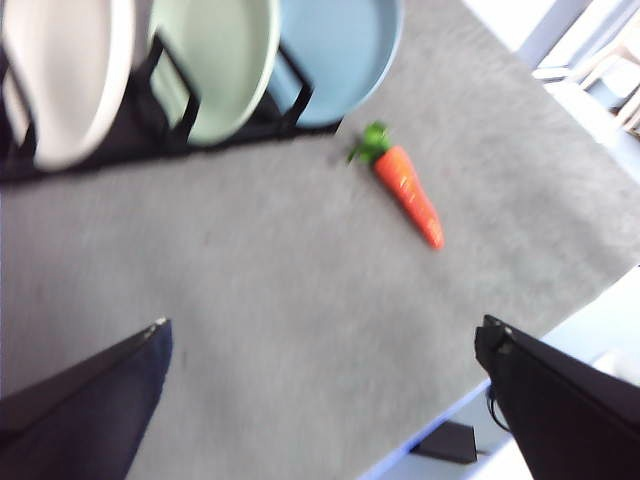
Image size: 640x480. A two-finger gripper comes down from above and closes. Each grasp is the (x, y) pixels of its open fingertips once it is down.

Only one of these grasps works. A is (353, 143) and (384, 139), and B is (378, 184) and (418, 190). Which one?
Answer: B

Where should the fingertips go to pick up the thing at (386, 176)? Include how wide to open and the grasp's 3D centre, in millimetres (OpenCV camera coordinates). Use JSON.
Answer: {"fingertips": [[385, 199], [430, 200]], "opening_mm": 70, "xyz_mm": [102, -51, 572]}

